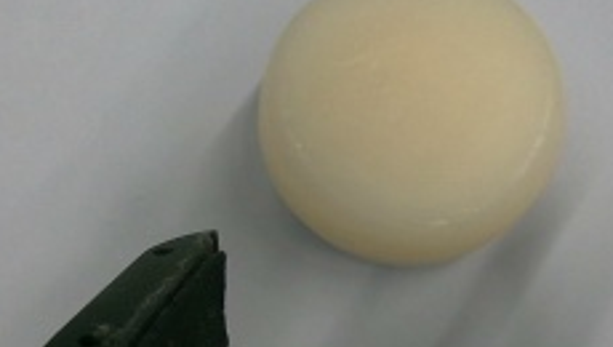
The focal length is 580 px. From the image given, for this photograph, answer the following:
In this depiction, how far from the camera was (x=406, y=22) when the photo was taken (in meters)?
0.128

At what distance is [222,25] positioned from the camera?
17.2 centimetres

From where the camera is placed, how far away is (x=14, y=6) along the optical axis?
0.183m

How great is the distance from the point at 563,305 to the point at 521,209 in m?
0.038

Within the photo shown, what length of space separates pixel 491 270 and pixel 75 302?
10.7cm

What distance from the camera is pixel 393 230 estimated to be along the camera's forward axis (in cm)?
11.9

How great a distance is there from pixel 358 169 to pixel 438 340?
0.051 meters

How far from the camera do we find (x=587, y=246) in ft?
0.461

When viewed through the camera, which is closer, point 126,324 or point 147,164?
point 126,324

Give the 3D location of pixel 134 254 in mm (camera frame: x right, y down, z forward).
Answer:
(-44, 21, 156)

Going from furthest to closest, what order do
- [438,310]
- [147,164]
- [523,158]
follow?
[147,164] > [438,310] > [523,158]

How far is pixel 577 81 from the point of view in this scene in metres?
0.154

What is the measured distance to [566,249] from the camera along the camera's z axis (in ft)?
0.463

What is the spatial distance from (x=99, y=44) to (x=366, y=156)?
9.4 cm

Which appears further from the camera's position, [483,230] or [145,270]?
[483,230]

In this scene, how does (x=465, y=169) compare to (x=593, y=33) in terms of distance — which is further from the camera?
(x=593, y=33)

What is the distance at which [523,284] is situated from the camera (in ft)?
0.460

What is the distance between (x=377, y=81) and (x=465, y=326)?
6.4cm

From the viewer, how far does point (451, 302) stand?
141 millimetres

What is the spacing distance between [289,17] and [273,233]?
2.45 inches

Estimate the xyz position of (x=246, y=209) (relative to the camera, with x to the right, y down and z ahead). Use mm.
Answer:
(-15, 10, 156)

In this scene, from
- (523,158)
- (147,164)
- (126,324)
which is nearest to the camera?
(126,324)

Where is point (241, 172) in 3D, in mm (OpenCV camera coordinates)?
(-17, 0, 159)
